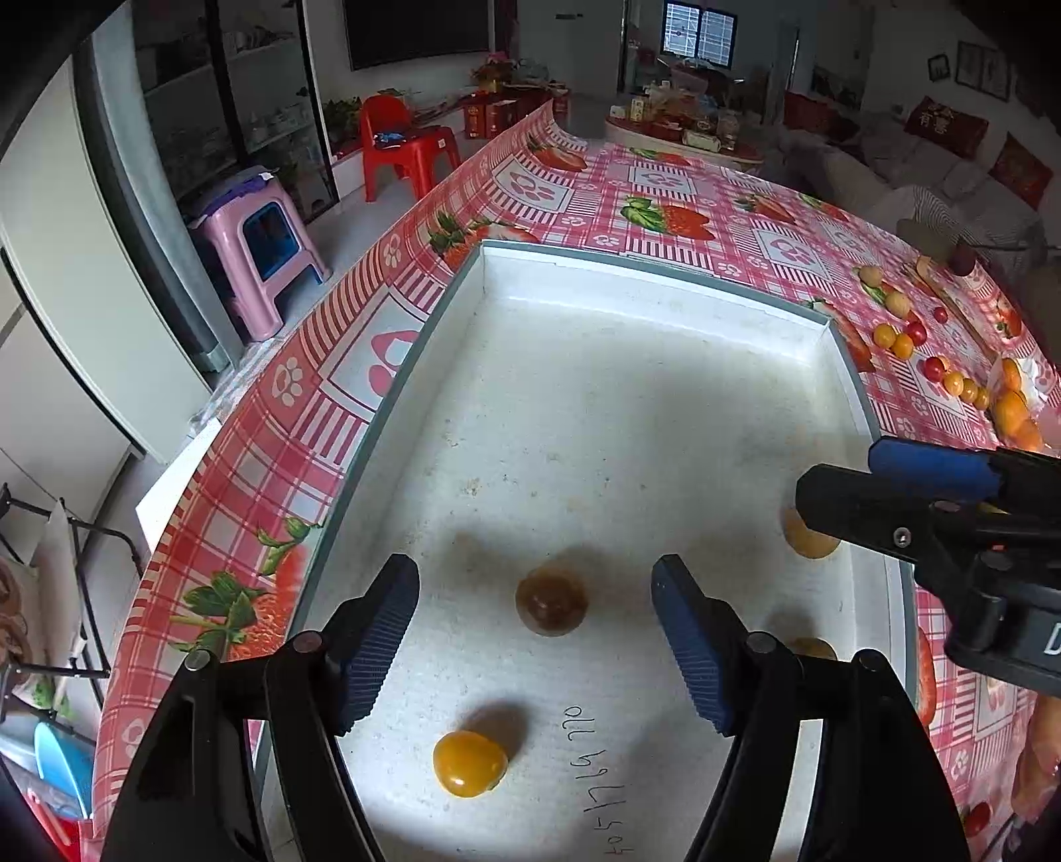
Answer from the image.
**Question:** Going from the white tray at pixel (605,414) to the brown round fruit at pixel (550,597), what are the camera-frame left/right, up/down and forward/back distances? [cm] Roughly is fine.
**Answer:** 3cm to the left, 6cm down and 6cm back

**Question:** Does the brown round fruit at pixel (550,597) have a width below 4cm?
**Answer:** yes

